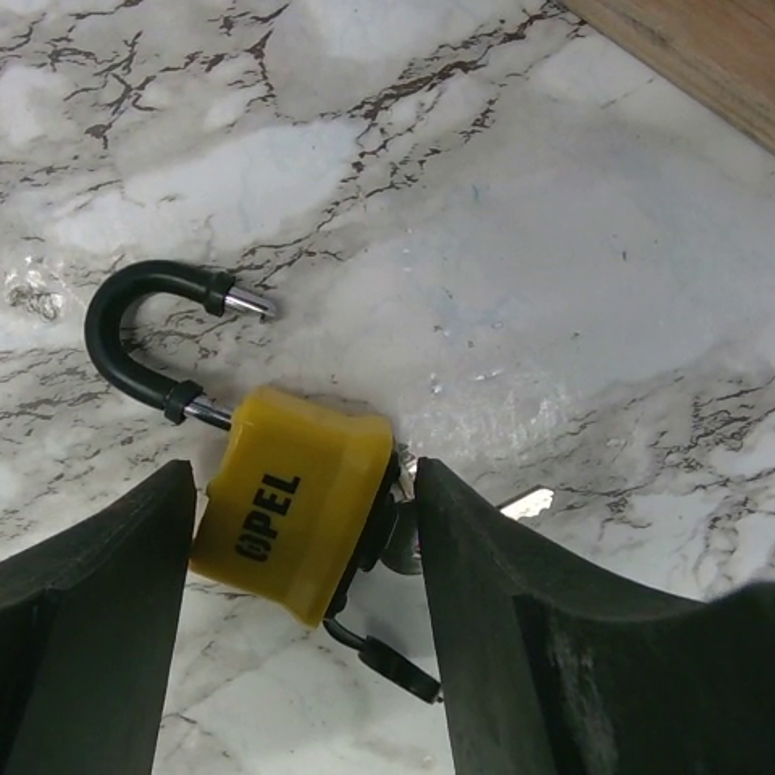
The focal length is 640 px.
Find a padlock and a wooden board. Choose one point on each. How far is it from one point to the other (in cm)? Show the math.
Padlock: at (301, 512), depth ≈ 13.5 cm
Wooden board: at (764, 60), depth ≈ 14.8 cm
Difference in the image plane ≈ 15.1 cm
Depth difference = 14.8 − 13.5 = 1.3 cm
Straight-line distance = √(difference in the image plane² + depth difference²) = √(15.1² + 1.3²) = 15.2 cm
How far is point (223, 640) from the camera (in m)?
0.17
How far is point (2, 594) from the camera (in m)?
0.07
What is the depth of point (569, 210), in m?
0.16
